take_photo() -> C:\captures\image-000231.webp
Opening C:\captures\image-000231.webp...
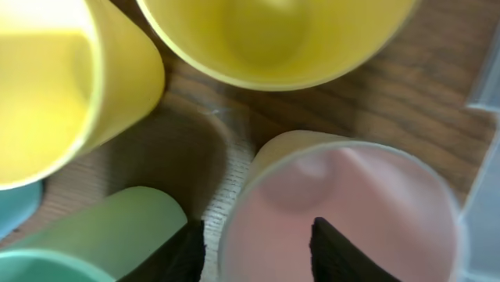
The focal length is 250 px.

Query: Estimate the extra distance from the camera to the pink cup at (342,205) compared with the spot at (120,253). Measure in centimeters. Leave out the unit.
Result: 5.6
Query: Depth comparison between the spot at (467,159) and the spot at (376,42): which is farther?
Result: spot at (467,159)
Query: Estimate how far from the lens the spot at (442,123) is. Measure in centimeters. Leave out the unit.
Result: 15.5
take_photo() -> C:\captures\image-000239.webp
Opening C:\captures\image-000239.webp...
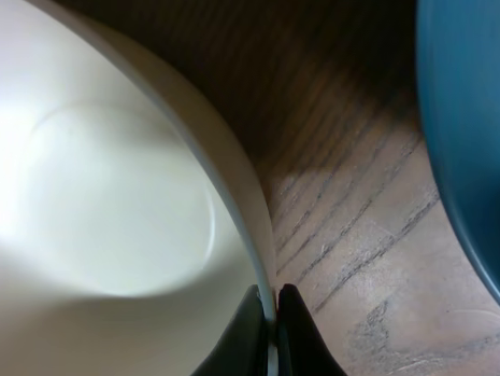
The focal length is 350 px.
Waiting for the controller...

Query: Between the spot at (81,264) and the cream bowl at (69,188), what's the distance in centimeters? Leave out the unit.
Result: 3.5
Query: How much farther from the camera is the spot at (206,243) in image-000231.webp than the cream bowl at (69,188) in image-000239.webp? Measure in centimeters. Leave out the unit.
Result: 3.0
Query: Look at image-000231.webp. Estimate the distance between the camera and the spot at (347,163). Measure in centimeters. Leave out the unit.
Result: 14.9
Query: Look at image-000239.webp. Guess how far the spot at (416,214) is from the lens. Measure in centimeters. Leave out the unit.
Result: 12.3
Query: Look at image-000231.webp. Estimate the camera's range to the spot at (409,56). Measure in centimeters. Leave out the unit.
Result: 14.7
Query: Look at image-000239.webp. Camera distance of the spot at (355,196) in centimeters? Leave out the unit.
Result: 12.7
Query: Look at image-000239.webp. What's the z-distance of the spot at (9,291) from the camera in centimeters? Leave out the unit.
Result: 14.8
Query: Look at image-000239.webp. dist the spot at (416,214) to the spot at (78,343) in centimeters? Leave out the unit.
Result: 14.3
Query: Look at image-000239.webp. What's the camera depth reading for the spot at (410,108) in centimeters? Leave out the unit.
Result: 11.2
